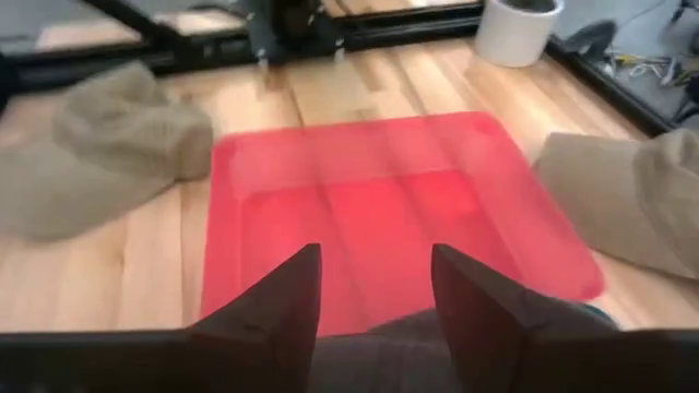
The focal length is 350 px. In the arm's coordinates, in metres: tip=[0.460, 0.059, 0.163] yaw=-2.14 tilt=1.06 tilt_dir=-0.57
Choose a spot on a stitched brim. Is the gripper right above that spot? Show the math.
Stitched brim: at (63, 195)
Spot straight below the gripper: (361, 388)
Error right in the image: about -0.256 m
Error up in the image: about 0.141 m
Image right, in the arm's axes = (cos(yaw), sin(yaw)) = (cos(-2.14), sin(-2.14)) = (-0.539, -0.842)
Image up, in the arm's axes = (-sin(yaw), cos(yaw)) = (0.842, -0.539)
Move = error right * image right + error up * image up = -0.256 * (-0.539, -0.842) + 0.141 * (0.842, -0.539) = (0.257, 0.140) m
Goal = tip + move = (0.460, 0.059) + (0.257, 0.140) = (0.717, 0.199) m
Distance to move = sqrt(0.257^2 + 0.140^2) = 0.293 m
Lined up (within 0.02 m)? 0.293 >= 0.02, so no
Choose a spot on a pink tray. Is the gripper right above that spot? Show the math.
Pink tray: at (377, 189)
Spot straight below the gripper: (361, 388)
Error right in the image: about 0.020 m
Error up in the image: about 0.178 m
Image right, in the arm's axes = (cos(yaw), sin(yaw)) = (cos(-2.14), sin(-2.14)) = (-0.539, -0.842)
Image up, in the arm's axes = (-sin(yaw), cos(yaw)) = (0.842, -0.539)
Move = error right * image right + error up * image up = 0.020 * (-0.539, -0.842) + 0.178 * (0.842, -0.539) = (0.139, -0.113) m
Goal = tip + move = (0.460, 0.059) + (0.139, -0.113) = (0.599, -0.054) m
Distance to move = sqrt(0.139^2 + (-0.113)^2) = 0.179 m
Lined up (within 0.02 m)? 0.179 >= 0.02, so no
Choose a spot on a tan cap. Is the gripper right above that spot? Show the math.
Tan cap: at (623, 183)
Spot straight below the gripper: (361, 388)
Error right in the image: about 0.235 m
Error up in the image: about 0.154 m
Image right, in the arm's axes = (cos(yaw), sin(yaw)) = (cos(-2.14), sin(-2.14)) = (-0.539, -0.842)
Image up, in the arm's axes = (-sin(yaw), cos(yaw)) = (0.842, -0.539)
Move = error right * image right + error up * image up = 0.235 * (-0.539, -0.842) + 0.154 * (0.842, -0.539) = (0.003, -0.281) m
Goal = tip + move = (0.460, 0.059) + (0.003, -0.281) = (0.463, -0.222) m
Distance to move = sqrt(0.003^2 + (-0.281)^2) = 0.281 m
Lined up (within 0.02 m)? 0.281 >= 0.02, so no
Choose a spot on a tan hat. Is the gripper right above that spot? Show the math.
Tan hat: at (127, 145)
Spot straight below the gripper: (361, 388)
Error right in the image: about -0.209 m
Error up in the image: about 0.183 m
Image right, in the arm's axes = (cos(yaw), sin(yaw)) = (cos(-2.14), sin(-2.14)) = (-0.539, -0.842)
Image up, in the arm's axes = (-sin(yaw), cos(yaw)) = (0.842, -0.539)
Move = error right * image right + error up * image up = -0.209 * (-0.539, -0.842) + 0.183 * (0.842, -0.539) = (0.267, 0.077) m
Goal = tip + move = (0.460, 0.059) + (0.267, 0.077) = (0.727, 0.136) m
Distance to move = sqrt(0.267^2 + 0.077^2) = 0.278 m
Lined up (within 0.02 m)? 0.278 >= 0.02, so no
